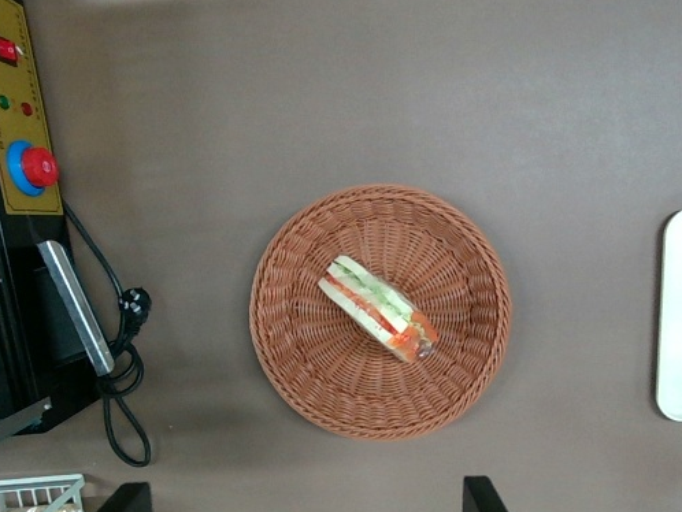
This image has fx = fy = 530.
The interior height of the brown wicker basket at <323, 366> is 1.6 inches.
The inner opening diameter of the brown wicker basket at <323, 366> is 10.8 inches.
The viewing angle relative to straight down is 6 deg.
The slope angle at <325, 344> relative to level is 4 deg.
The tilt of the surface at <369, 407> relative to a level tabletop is 42 deg.
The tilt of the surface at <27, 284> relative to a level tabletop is 89 deg.
